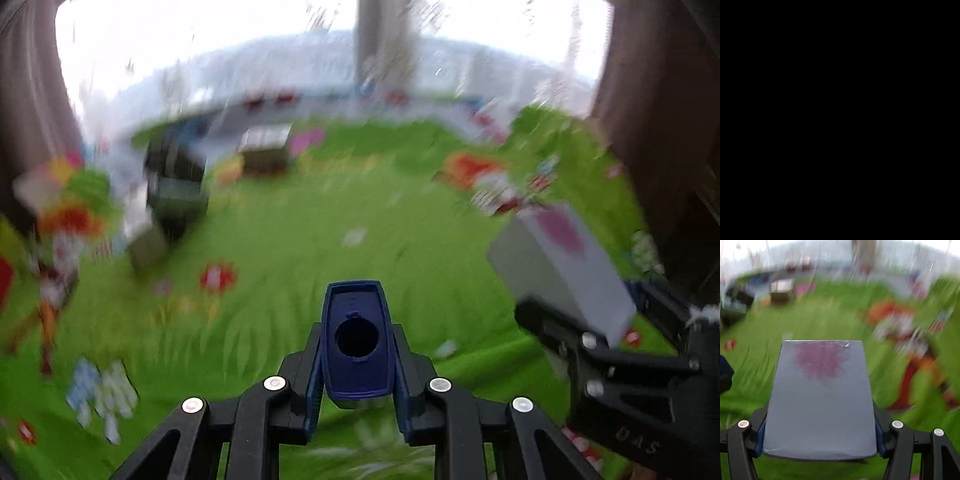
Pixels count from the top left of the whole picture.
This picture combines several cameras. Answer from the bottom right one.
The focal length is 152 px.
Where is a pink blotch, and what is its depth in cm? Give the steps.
Location: (820, 359)
Opposite edges: (795, 358), (843, 362)
Apparent size = √((843 - 795)² + (362 - 358)²) = 48 px
Actual size ≈ 3.4 cm
Distance from the camera = focal length × actual size / apparent size = 152 × 3.4 / 48 = 10.8 cm
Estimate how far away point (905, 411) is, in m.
0.147
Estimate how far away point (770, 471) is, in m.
0.117
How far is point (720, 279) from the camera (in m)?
0.527
